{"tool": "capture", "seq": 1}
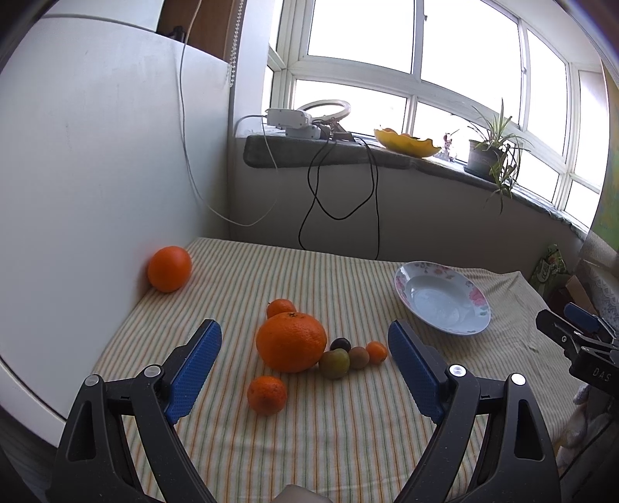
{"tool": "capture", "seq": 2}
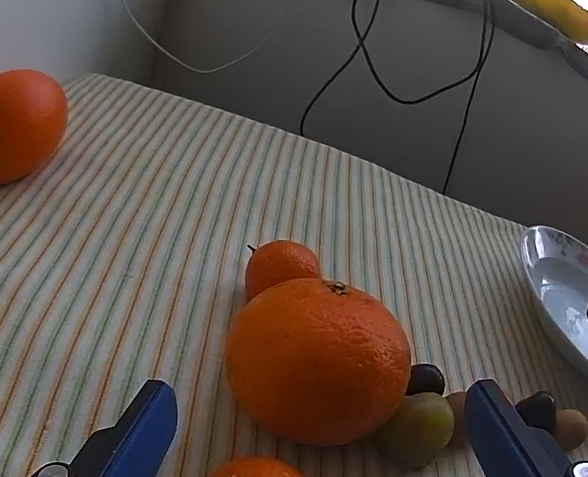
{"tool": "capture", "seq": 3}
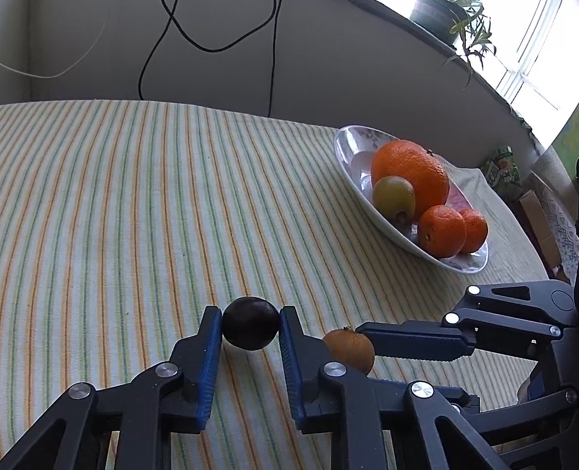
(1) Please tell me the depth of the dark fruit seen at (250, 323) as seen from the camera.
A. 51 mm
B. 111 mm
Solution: B
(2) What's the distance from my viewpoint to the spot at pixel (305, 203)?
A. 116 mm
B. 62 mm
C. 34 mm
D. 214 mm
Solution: D
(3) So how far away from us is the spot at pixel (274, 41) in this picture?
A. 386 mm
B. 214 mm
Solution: A
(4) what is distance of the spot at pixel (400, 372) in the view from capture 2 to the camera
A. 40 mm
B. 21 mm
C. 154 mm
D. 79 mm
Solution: C
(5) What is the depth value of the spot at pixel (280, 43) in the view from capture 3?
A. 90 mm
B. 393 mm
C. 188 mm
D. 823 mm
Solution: B
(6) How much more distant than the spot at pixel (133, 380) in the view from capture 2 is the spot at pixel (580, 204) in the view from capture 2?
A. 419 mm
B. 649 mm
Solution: A
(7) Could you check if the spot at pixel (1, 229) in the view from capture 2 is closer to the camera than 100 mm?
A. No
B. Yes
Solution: A
